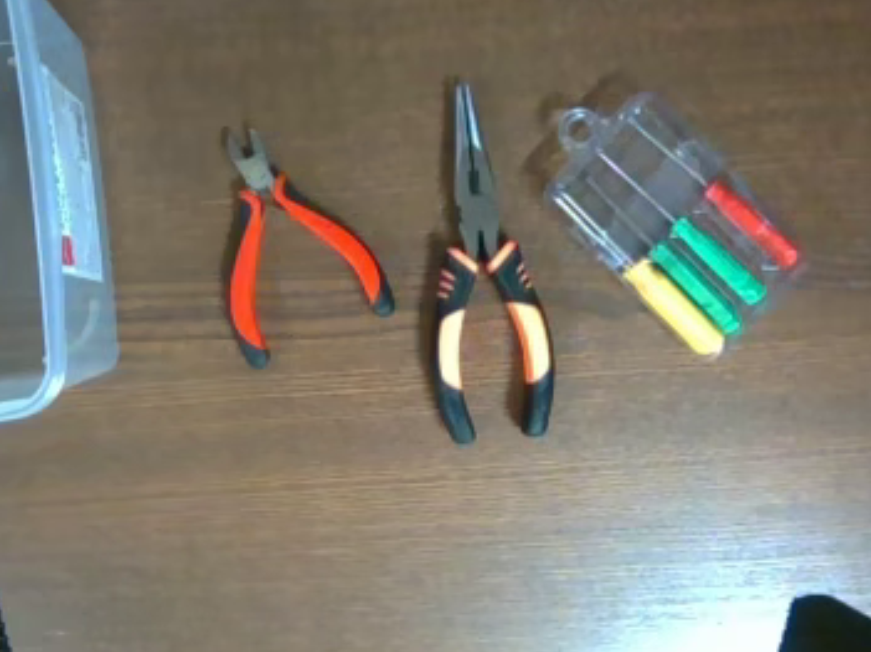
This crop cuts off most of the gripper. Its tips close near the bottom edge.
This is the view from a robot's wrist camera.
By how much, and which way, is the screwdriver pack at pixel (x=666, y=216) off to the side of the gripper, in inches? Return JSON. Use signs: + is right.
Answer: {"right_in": 5.1}
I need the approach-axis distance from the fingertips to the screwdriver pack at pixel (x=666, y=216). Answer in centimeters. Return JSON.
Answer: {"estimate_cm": 30.2}
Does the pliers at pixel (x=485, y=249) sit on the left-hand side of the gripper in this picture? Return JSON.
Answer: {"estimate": false}
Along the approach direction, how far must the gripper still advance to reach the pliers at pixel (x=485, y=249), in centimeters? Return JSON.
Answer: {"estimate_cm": 29.2}
